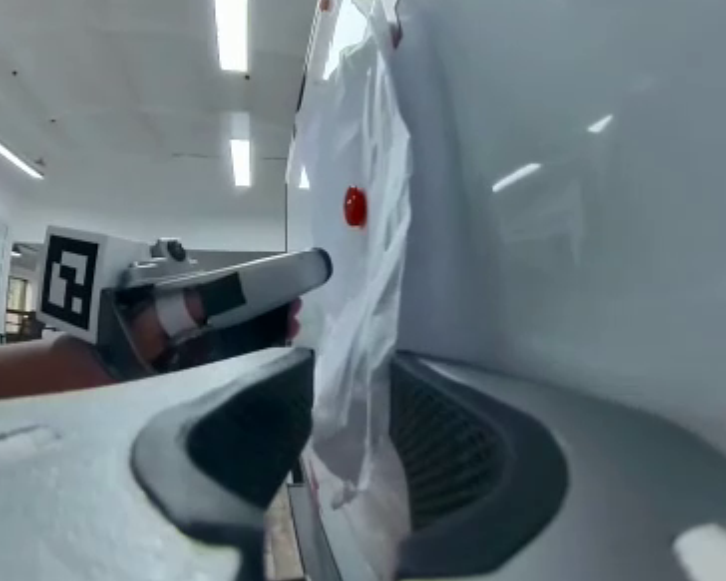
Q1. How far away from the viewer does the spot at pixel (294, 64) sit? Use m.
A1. 2.53 meters

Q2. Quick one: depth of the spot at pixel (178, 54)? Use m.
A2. 2.12 meters

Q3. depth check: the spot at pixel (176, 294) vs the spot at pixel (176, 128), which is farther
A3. the spot at pixel (176, 128)

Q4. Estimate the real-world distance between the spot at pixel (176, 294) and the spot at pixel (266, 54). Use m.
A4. 3.35 meters

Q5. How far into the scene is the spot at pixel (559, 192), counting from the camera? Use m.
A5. 0.06 meters

